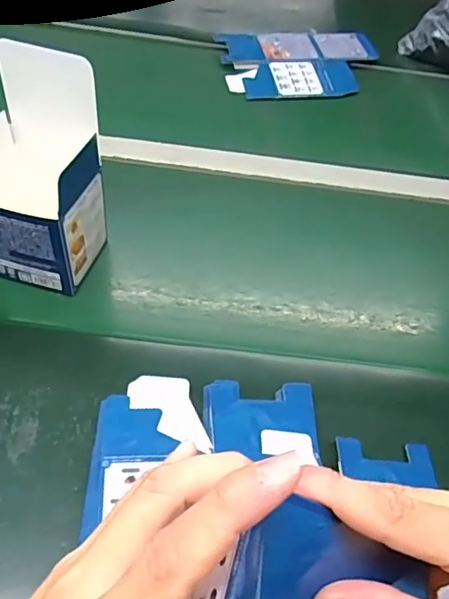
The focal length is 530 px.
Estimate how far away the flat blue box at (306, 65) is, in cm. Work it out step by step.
Endpoints: (221, 61), (378, 57)
True span ≈ 22.9 cm
Span in the image = √((378 − 221)² + (61 − 57)²) = 157 px
Depth = focal length × true span / span in the image = 530 × 22.9 / 157 = 77.3 cm
